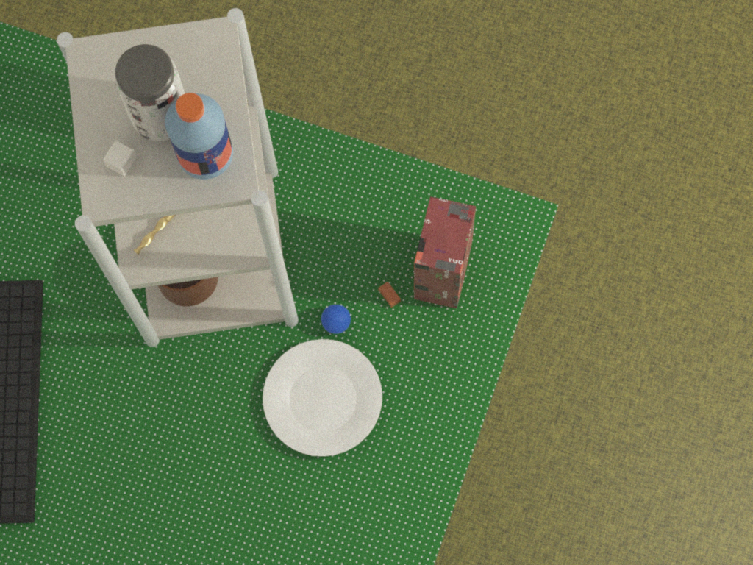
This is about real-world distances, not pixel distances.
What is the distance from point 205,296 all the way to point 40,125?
389mm

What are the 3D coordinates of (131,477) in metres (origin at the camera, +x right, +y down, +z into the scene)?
(-0.352, 0.280, 2.435)

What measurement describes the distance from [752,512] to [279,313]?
1194mm

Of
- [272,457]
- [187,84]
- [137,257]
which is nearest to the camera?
[187,84]

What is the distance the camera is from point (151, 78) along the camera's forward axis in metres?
1.88

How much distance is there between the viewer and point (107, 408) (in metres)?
2.46

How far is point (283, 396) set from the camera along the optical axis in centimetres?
245.6

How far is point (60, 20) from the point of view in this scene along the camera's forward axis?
139.23 inches

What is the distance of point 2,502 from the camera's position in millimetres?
2415

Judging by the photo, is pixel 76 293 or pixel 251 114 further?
pixel 76 293

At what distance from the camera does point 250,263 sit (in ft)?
7.31

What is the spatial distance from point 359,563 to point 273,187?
57.8 cm

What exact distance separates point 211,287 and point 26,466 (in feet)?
1.21

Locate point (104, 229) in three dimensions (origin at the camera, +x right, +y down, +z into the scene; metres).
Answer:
(-0.408, -0.079, 2.542)

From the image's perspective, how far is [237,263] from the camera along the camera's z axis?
87.73 inches

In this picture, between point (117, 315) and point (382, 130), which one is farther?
point (382, 130)

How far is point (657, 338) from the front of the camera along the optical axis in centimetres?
331.8
